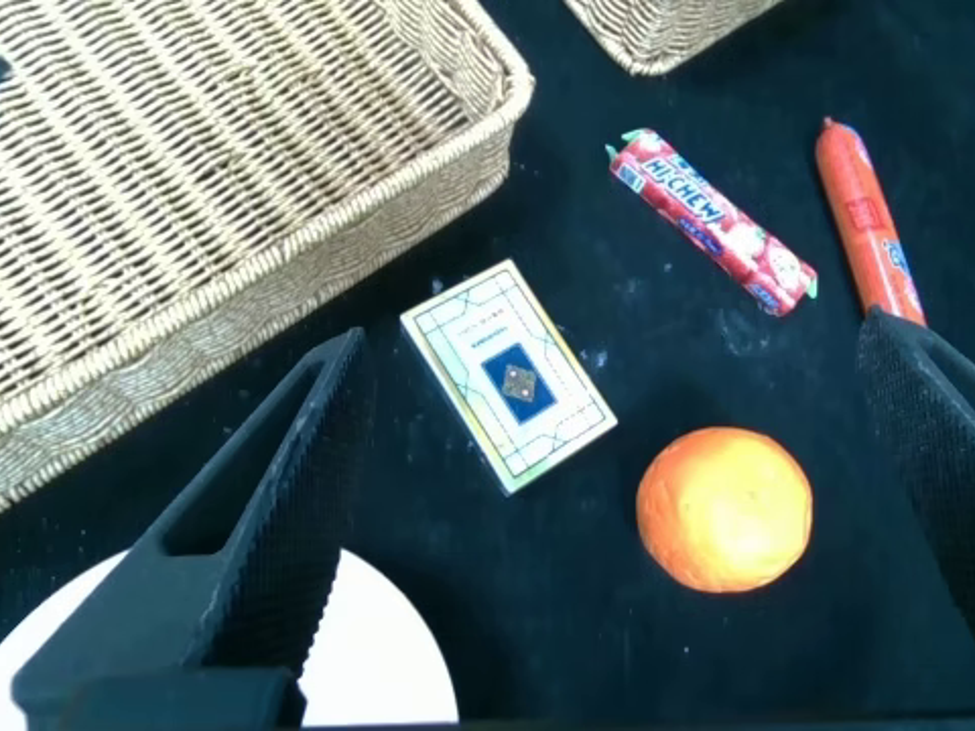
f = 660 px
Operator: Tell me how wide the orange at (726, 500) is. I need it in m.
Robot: It measures about 0.070 metres.
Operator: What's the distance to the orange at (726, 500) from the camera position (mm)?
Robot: 254 millimetres, roughly.
